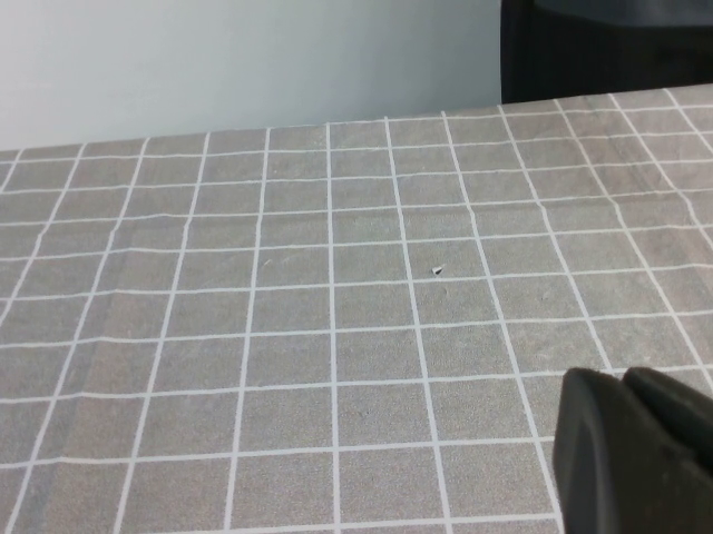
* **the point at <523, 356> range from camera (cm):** 41.1
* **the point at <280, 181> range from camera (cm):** 57.4
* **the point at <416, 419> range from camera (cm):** 38.0
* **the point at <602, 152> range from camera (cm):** 57.7
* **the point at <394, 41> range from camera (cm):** 76.3
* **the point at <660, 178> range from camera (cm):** 54.4
